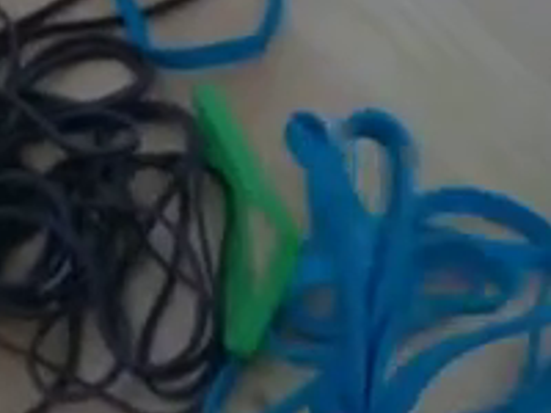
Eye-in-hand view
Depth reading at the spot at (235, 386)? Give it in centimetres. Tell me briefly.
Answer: 20.9 cm from the camera.
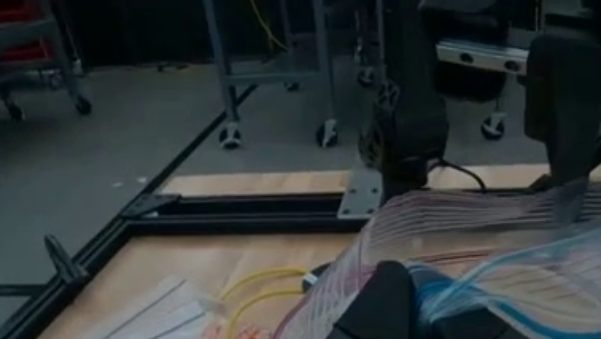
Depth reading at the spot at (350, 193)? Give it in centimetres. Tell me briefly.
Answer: 68.0 cm from the camera.
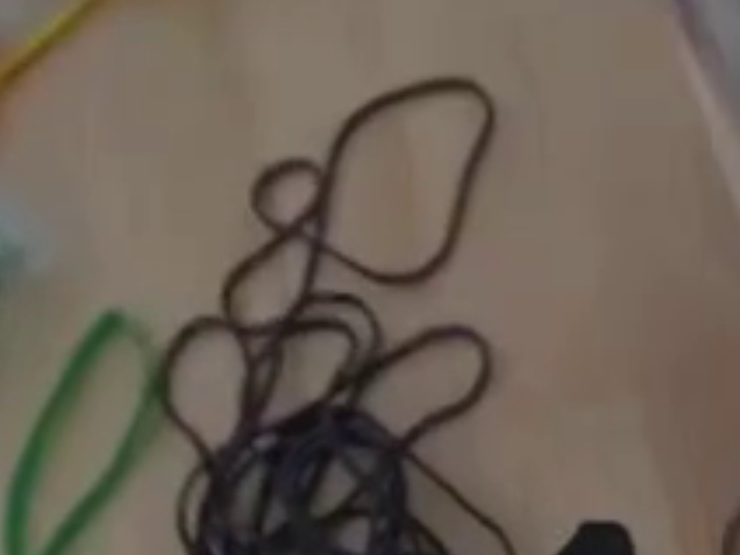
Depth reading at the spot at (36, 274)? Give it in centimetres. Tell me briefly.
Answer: 37.4 cm from the camera.
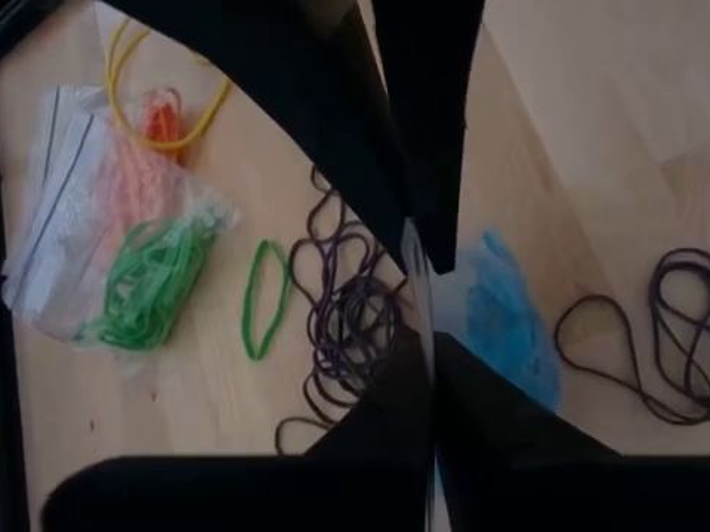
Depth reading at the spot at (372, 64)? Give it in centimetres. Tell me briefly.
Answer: 9.4 cm from the camera.
